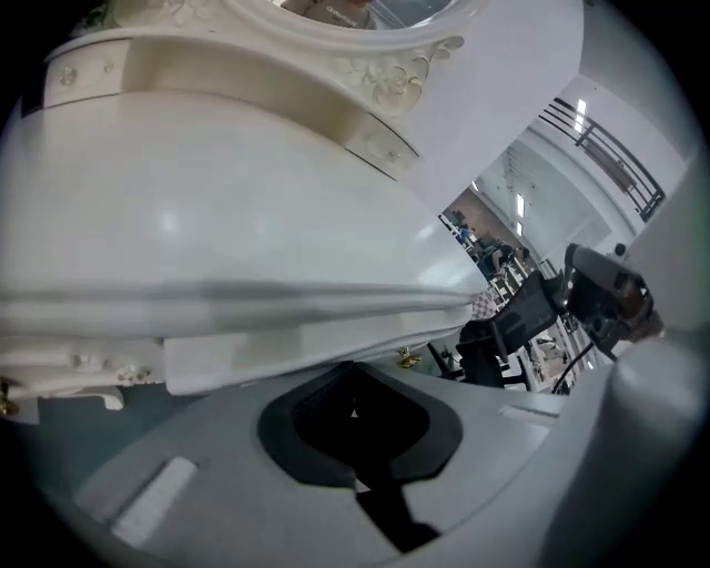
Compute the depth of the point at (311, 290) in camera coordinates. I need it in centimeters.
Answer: about 9.3 centimeters
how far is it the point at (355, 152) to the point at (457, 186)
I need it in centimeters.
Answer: about 69.2 centimeters
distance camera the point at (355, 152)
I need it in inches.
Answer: about 11.1 inches
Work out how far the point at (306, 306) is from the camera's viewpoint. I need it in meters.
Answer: about 0.091 meters
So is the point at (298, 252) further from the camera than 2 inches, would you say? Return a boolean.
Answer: true
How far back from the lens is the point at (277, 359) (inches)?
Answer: about 3.1 inches
